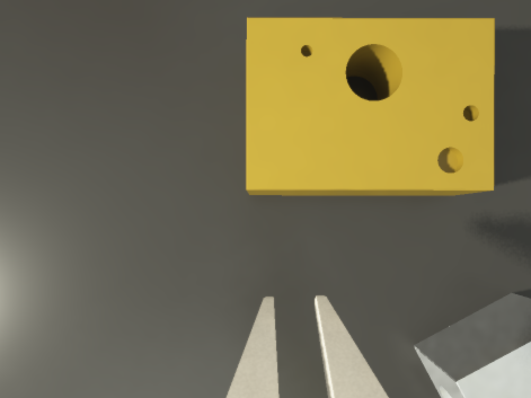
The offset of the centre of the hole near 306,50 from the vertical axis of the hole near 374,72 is 0.032 meters.
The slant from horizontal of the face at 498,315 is 90 degrees.
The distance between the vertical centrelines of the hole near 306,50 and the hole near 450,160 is 0.081 meters.
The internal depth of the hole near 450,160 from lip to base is 0.006 meters.
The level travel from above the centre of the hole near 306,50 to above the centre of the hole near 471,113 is 0.079 meters.
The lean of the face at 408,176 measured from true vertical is 90 degrees.
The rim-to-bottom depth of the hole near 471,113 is 0.008 meters.
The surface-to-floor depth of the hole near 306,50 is 0.007 meters.
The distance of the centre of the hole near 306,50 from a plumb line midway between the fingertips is 0.102 meters.
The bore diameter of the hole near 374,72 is 0.025 meters.
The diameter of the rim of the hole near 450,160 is 0.012 meters.
